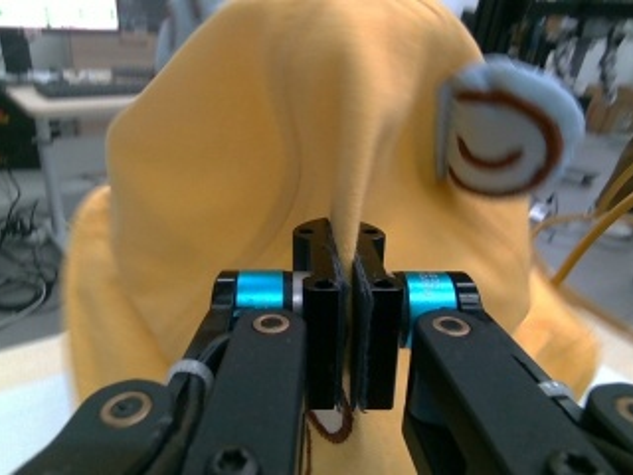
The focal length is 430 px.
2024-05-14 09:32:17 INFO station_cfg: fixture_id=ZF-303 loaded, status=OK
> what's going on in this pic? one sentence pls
A black two-finger gripper is pinching a piece of yellow fabric that has a pale patch with a brown swirl, with a blurry lab or office behind it.
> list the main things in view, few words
Gripper, yellow fabric, desk, monitor, cables
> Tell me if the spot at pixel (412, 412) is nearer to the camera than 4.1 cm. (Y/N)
N
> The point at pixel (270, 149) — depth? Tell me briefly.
I'd say 13.8 cm.
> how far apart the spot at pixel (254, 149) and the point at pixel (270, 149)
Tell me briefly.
Roughly 0.6 cm.
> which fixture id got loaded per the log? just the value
ZF-303
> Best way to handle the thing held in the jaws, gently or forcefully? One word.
Gently
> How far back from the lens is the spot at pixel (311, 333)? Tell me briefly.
It's 8.4 cm away.
